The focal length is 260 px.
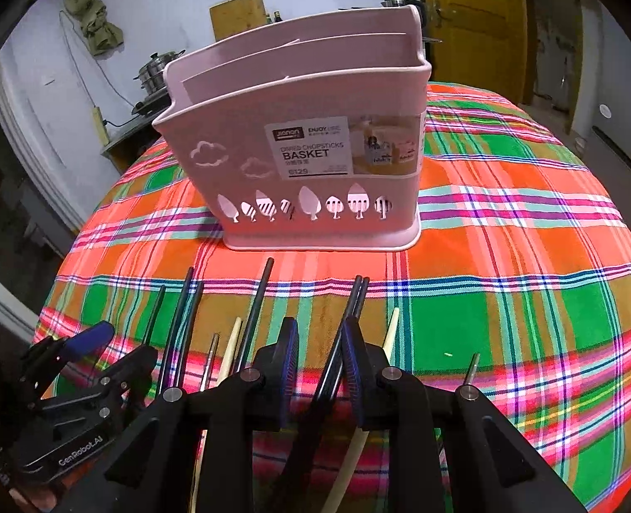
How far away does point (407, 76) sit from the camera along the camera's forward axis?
7.6 cm

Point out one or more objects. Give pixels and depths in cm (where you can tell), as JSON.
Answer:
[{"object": "yellow door", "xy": [473, 36]}, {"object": "pink chopstick basket", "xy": [307, 157], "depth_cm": 11.8}]

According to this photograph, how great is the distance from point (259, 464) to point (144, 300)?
153mm

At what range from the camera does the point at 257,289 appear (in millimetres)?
159

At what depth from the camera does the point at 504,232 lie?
0.142 metres

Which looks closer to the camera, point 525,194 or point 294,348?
point 294,348

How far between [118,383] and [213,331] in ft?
0.240

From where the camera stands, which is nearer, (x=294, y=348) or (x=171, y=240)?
(x=294, y=348)

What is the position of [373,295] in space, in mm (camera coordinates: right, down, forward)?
(33, 22, 141)

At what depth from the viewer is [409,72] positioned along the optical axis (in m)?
0.074

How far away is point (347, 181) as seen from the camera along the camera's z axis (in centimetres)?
12.8

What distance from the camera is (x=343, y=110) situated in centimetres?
9.4

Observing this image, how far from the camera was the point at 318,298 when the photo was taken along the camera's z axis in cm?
14.8

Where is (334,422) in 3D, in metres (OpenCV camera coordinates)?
(0.009, 0.079, 0.103)

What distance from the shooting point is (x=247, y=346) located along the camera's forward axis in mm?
136

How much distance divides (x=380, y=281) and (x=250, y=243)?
0.313ft

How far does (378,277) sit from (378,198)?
46mm
